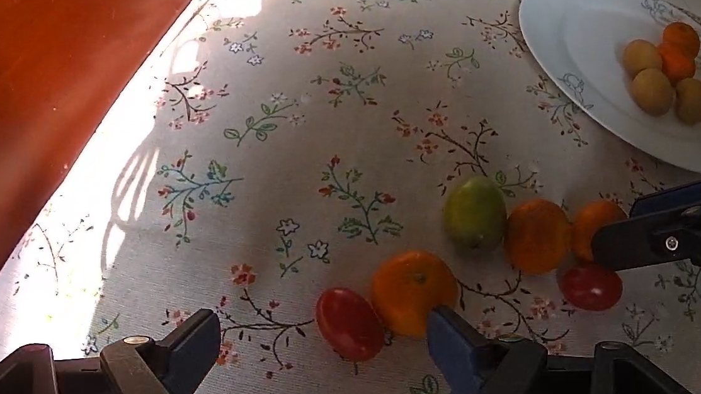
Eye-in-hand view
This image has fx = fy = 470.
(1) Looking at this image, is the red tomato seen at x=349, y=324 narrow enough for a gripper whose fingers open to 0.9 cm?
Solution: No.
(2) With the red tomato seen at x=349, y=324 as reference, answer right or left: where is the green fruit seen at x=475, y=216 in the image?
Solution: Right.
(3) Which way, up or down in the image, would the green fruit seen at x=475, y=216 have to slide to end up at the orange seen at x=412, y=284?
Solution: Down.
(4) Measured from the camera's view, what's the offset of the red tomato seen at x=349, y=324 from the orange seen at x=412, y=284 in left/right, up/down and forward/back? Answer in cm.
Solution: 2 cm left; 1 cm down; 0 cm forward.
